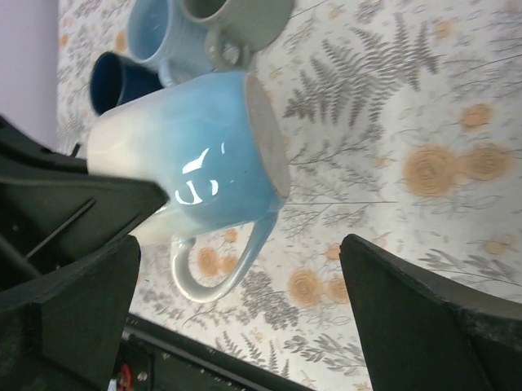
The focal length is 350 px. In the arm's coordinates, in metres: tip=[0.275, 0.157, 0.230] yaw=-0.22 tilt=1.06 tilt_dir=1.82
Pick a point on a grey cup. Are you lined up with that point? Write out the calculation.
Grey cup: pixel (249, 22)
Spot straight below the gripper: (396, 222)
Error right in the picture: about -0.128 m
Error up in the picture: about 0.207 m
Picture right, in the arm's axes = (cos(yaw), sin(yaw)) = (cos(-0.22), sin(-0.22)) = (0.976, -0.218)
Picture up, in the arm's axes = (-sin(yaw), cos(yaw)) = (0.218, 0.976)
Move = error right * picture right + error up * picture up = -0.128 * (0.976, -0.218) + 0.207 * (0.218, 0.976) = (-0.080, 0.230) m
Target = tip + move = (0.275, 0.157) + (-0.080, 0.230) = (0.195, 0.387) m
Length of the move = sqrt((-0.080)^2 + 0.230^2) = 0.244 m
Lined up (within 0.02 m)? 0.244 >= 0.02, so no
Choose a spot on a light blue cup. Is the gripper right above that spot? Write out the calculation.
Light blue cup: pixel (191, 138)
Spot straight below the gripper: (396, 222)
Error right in the picture: about -0.026 m
Error up in the picture: about 0.047 m
Picture right, in the arm's axes = (cos(yaw), sin(yaw)) = (cos(-0.22), sin(-0.22)) = (0.976, -0.218)
Picture up, in the arm's axes = (-sin(yaw), cos(yaw)) = (0.218, 0.976)
Move = error right * picture right + error up * picture up = -0.026 * (0.976, -0.218) + 0.047 * (0.218, 0.976) = (-0.015, 0.052) m
Target = tip + move = (0.275, 0.157) + (-0.015, 0.052) = (0.260, 0.209) m
Length of the move = sqrt((-0.015)^2 + 0.052^2) = 0.054 m
Lined up (within 0.02 m)? 0.054 >= 0.02, so no
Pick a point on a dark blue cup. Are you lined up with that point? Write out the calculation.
Dark blue cup: pixel (124, 81)
Spot straight below the gripper: (396, 222)
Error right in the picture: about -0.310 m
Error up in the picture: about 0.179 m
Picture right, in the arm's axes = (cos(yaw), sin(yaw)) = (cos(-0.22), sin(-0.22)) = (0.976, -0.218)
Picture up, in the arm's axes = (-sin(yaw), cos(yaw)) = (0.218, 0.976)
Move = error right * picture right + error up * picture up = -0.310 * (0.976, -0.218) + 0.179 * (0.218, 0.976) = (-0.264, 0.242) m
Target = tip + move = (0.275, 0.157) + (-0.264, 0.242) = (0.011, 0.399) m
Length of the move = sqrt((-0.264)^2 + 0.242^2) = 0.358 m
Lined up (within 0.02 m)? 0.358 >= 0.02, so no
